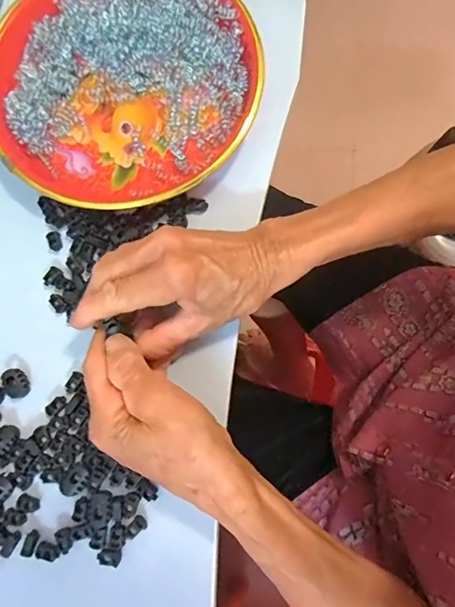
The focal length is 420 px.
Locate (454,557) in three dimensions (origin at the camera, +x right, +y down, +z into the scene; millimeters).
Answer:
(145, 161, 271)

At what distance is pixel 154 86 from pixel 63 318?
0.203 metres

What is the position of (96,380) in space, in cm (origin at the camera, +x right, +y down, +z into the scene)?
(-8.0, 4.7, 27.1)

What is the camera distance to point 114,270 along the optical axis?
0.274 m

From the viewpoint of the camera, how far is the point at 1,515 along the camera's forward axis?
0.313 metres

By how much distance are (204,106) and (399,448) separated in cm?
32.4

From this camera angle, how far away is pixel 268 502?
263mm

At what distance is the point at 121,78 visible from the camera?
35.0 cm

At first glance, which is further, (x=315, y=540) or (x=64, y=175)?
(x=64, y=175)

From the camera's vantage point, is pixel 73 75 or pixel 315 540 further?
pixel 73 75

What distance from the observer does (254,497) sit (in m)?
0.255

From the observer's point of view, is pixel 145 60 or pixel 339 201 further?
pixel 145 60

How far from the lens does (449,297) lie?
0.406 meters

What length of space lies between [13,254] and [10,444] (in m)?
0.143

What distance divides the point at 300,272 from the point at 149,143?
0.167 m

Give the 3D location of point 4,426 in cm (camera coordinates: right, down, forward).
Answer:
(-16.1, 8.8, 32.6)

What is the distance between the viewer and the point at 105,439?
256mm

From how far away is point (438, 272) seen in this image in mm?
423

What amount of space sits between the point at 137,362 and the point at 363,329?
0.871 feet

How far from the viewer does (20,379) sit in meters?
0.326

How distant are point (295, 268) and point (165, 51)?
0.216 m
